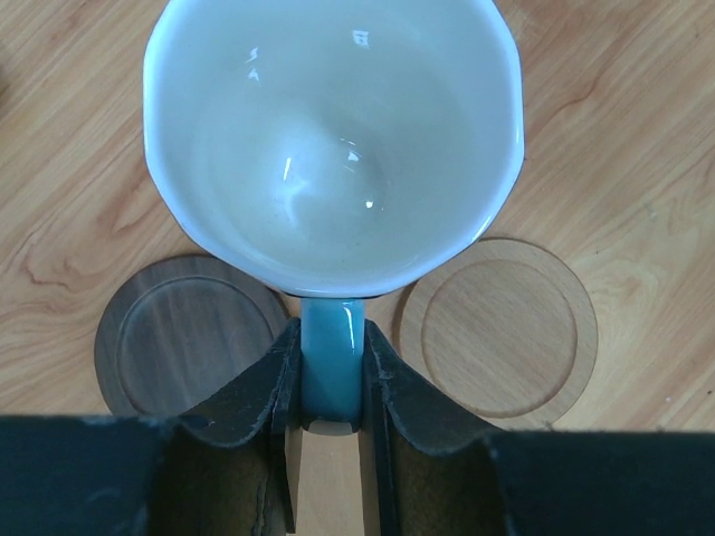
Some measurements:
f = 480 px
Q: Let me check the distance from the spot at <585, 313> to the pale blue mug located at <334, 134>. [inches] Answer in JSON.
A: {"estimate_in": 5.8}
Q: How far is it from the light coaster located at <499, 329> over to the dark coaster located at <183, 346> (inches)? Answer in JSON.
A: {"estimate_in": 5.6}
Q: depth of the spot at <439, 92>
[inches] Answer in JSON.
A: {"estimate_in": 4.7}
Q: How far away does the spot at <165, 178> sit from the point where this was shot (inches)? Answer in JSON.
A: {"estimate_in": 3.9}
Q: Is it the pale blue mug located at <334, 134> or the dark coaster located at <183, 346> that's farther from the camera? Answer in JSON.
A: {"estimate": "dark coaster"}
